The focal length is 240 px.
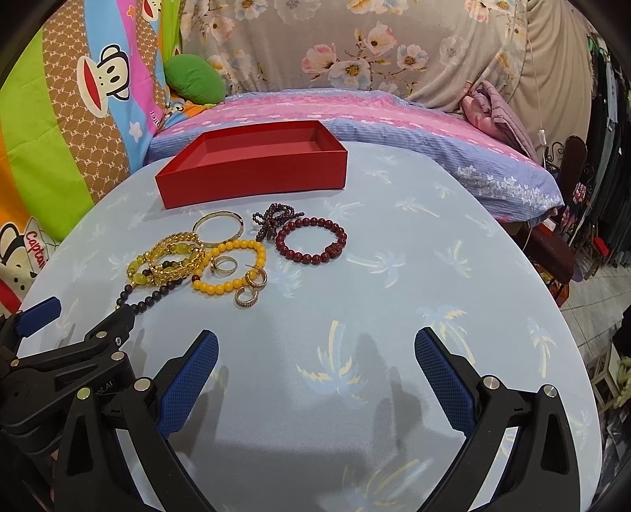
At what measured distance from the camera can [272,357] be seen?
0.144 metres

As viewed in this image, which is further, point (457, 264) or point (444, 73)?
point (444, 73)

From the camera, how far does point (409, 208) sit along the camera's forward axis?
0.272 metres

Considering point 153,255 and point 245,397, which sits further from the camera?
point 153,255

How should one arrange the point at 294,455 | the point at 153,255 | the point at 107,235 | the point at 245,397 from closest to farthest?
the point at 294,455 < the point at 245,397 < the point at 153,255 < the point at 107,235

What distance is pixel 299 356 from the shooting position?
0.474ft

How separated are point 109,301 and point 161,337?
0.085m

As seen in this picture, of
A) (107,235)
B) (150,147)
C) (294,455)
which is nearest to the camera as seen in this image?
(294,455)

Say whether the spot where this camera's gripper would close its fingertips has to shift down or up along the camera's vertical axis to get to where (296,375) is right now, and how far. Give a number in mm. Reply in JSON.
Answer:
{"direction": "down", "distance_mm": 29}

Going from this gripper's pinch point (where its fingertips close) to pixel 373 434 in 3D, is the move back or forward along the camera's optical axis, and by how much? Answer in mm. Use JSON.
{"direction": "back", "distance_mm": 21}

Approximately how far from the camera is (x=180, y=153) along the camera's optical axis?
12.20 inches

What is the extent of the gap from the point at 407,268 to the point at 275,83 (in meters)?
1.295

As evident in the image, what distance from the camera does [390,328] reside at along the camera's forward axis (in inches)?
6.23

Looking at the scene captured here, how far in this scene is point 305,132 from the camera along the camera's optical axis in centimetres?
43.8

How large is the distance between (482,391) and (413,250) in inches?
6.70

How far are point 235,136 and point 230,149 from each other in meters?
0.029

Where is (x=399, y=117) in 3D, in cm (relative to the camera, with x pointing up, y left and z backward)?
(45.9, -25.7, -63.1)

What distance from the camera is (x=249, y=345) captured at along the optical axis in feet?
0.489

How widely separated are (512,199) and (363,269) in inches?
22.97

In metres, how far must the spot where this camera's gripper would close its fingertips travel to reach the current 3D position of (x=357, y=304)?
0.054

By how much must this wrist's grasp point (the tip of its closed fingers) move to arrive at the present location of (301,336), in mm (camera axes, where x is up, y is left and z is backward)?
(-10, 11, -25)

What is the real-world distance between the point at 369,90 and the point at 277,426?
141.5cm

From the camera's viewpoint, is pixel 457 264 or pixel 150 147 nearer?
pixel 457 264

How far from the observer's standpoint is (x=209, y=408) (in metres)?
0.116

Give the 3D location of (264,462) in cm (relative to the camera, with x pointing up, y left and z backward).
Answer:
(-10.4, 2.8, -9.6)

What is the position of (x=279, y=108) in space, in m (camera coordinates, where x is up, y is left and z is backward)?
(0.515, 0.121, -0.675)

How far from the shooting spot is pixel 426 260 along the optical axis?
208 mm
